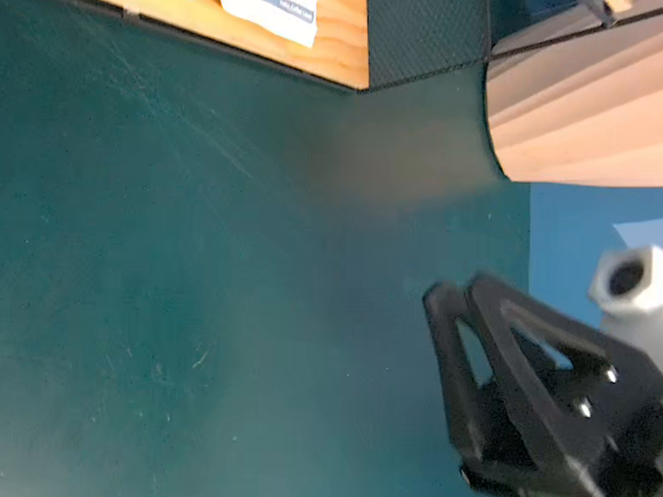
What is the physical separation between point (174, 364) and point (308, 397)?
0.122 m

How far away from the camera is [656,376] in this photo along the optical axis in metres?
0.301

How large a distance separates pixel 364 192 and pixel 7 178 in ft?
0.931

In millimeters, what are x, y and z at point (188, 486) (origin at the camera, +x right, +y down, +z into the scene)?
(-75, 114, 296)

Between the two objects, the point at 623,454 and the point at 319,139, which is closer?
the point at 623,454

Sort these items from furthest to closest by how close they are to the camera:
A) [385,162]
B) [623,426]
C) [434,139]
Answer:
[434,139] → [385,162] → [623,426]

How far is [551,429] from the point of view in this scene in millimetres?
266

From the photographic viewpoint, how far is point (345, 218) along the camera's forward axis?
0.423m

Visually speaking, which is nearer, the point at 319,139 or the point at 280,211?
the point at 280,211

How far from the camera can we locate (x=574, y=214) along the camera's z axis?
0.802 meters

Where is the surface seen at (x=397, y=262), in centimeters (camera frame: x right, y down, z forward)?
(4.5, 0.9, 48.7)

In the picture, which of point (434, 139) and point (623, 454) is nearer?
point (623, 454)

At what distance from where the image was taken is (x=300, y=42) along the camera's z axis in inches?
13.73

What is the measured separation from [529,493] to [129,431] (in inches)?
6.86

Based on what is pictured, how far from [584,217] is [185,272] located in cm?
62.6

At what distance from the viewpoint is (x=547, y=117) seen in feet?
2.034

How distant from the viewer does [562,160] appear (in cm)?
64.5

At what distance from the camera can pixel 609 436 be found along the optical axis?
28.0cm

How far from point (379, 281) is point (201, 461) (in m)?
0.206

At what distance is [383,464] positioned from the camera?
46.9 cm

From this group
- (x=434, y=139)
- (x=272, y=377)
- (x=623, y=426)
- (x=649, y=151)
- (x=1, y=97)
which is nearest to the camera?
(x=1, y=97)

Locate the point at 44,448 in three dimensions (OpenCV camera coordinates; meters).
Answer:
(-0.120, 0.079, 0.223)

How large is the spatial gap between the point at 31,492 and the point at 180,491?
87 millimetres
